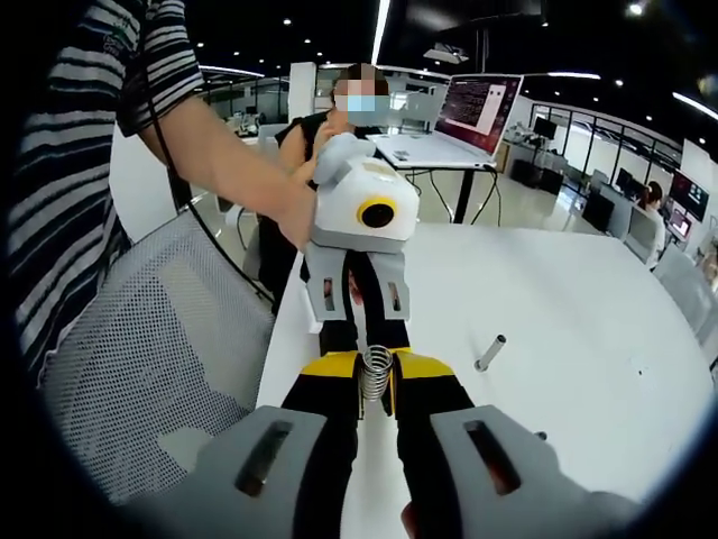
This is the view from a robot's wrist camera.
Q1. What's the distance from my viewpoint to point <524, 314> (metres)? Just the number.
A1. 0.326

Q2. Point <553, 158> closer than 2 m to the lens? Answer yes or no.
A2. no

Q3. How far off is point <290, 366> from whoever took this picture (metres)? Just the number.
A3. 0.239

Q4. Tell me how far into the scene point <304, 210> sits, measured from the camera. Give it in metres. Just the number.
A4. 0.226

